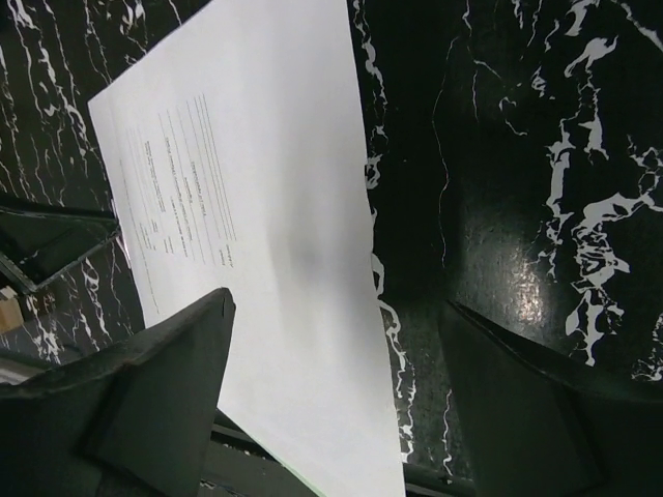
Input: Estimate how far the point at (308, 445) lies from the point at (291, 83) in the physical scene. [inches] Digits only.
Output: 11.2
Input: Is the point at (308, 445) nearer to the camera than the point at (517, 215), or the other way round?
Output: point at (517, 215)
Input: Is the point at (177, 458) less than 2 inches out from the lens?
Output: no
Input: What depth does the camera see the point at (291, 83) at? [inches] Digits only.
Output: 10.2
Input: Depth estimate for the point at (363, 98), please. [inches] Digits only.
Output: 9.7
